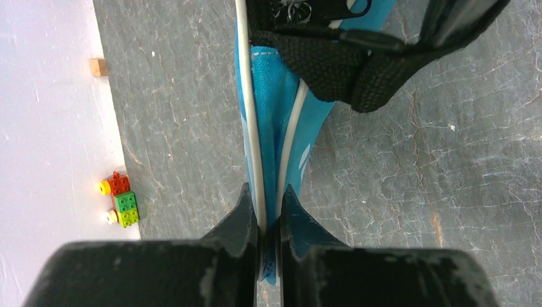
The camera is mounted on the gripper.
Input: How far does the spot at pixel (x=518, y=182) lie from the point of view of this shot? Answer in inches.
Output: 8.2 inches.
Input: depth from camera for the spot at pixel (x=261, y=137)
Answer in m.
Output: 0.083 metres.
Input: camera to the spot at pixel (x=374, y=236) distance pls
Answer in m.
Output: 0.286 metres.
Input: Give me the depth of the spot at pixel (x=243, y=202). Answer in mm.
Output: 110 millimetres.
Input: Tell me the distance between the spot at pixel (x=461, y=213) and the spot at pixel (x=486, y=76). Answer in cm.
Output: 11.4 centimetres.
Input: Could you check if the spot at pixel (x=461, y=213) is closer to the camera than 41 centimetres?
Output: Yes.
